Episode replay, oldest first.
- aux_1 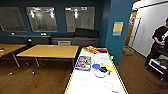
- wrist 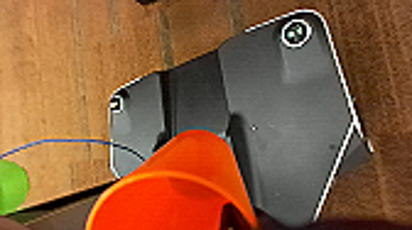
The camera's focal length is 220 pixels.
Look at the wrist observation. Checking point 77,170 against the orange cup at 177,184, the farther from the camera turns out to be point 77,170.
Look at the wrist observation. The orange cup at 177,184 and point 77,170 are 132.1 cm apart.
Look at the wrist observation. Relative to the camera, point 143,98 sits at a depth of 64.7 cm.
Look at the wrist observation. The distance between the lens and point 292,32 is 44.8 cm.
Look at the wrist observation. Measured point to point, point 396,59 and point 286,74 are 37.4 cm apart.
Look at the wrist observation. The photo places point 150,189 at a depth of 15.1 cm.
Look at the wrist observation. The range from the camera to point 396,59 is 59.0 cm.
